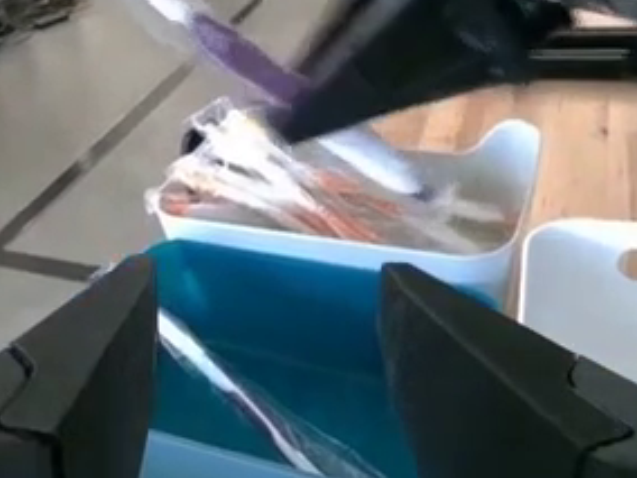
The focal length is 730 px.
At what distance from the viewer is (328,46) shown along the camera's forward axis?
0.814 feet

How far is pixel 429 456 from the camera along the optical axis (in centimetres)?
9.2

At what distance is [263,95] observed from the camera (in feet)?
0.788

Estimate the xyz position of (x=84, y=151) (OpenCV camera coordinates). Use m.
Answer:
(-0.862, -0.320, 2.569)

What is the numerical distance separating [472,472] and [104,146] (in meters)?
2.657

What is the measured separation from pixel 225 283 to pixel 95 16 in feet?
12.654

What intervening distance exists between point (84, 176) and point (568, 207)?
84.44 inches

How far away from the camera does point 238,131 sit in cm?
43.0

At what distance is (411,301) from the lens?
0.093m

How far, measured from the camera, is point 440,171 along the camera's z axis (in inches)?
18.23

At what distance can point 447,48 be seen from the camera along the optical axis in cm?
24.0

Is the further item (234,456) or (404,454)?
(404,454)

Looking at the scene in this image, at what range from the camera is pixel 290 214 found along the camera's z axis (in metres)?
0.406

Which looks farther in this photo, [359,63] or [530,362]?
[359,63]

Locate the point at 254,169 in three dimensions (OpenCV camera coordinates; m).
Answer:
(-0.037, -0.040, 0.415)

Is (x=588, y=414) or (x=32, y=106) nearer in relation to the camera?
(x=588, y=414)

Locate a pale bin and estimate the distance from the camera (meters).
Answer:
(348, 196), 0.430 meters

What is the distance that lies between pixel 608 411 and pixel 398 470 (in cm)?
29.4
